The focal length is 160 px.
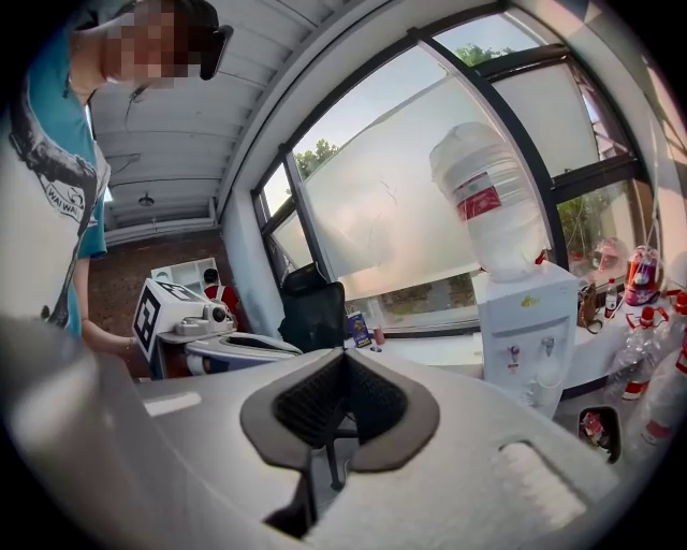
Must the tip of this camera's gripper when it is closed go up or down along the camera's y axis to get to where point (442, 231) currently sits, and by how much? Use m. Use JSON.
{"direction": "up", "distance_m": 0.297}

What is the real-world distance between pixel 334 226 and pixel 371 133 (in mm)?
800

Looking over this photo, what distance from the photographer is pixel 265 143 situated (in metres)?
1.36

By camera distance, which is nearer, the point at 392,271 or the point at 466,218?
the point at 466,218

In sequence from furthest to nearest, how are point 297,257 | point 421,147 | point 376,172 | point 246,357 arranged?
point 297,257
point 376,172
point 421,147
point 246,357

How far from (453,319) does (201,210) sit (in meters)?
3.78

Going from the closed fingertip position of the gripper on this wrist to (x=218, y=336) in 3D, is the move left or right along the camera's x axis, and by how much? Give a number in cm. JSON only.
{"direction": "left", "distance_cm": 12.5}

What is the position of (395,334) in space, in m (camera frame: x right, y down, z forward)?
(0.421, 0.503, 1.211)

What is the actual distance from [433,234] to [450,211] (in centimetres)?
17.7

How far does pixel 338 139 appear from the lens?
1150 mm

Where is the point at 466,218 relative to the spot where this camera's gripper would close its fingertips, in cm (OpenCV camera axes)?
(37.0, -20.8, 29.1)

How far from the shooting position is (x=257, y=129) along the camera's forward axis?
48.10 inches

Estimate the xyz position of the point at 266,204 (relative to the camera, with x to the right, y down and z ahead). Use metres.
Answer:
(-1.066, -0.939, 2.070)

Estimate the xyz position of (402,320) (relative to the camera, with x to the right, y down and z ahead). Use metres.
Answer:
(0.512, 0.425, 1.322)

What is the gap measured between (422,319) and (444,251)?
1.908ft

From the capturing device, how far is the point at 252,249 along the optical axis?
196.4cm

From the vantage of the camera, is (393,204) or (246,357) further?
(393,204)

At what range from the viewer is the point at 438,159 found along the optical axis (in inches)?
15.06

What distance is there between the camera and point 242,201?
6.396 ft

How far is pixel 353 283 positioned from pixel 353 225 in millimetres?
495

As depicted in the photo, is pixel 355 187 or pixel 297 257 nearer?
pixel 355 187

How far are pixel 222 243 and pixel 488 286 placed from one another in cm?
347.8

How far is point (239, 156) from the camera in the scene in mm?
1468

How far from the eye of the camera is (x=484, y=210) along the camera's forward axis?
0.33 meters

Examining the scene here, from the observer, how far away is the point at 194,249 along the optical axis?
2.18m

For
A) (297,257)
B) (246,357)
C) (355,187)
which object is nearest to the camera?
(246,357)

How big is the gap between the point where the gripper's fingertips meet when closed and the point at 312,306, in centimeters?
97.8
